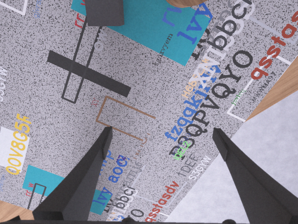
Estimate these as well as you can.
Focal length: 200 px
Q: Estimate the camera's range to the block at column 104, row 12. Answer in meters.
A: The camera is 0.185 metres from the block at column 104, row 12.
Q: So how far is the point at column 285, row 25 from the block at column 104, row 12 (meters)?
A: roughly 0.183 metres
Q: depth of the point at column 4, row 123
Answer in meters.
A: About 0.275 metres from the camera.
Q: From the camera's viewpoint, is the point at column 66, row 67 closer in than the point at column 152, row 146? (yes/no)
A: Yes.
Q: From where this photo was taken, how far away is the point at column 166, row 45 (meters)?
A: The point at column 166, row 45 sits about 0.223 metres away.
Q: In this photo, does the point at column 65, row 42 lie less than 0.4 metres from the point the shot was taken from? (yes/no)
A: Yes.
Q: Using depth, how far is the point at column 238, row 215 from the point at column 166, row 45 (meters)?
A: Looks like 1.908 metres.
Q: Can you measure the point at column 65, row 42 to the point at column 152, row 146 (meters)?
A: About 0.169 metres.
